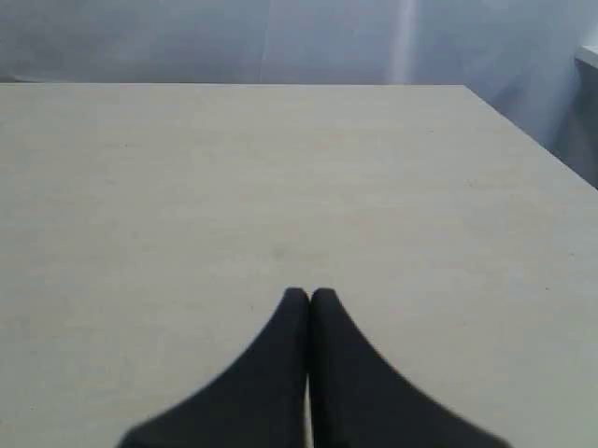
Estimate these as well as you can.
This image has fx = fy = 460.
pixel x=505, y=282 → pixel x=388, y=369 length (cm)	34.1
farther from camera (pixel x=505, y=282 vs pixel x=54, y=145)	pixel x=54, y=145
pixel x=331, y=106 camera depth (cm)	63.0
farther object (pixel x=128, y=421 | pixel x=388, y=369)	pixel x=128, y=421
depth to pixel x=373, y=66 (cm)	95.2
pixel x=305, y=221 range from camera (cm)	42.4
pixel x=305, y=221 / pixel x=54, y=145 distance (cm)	28.1
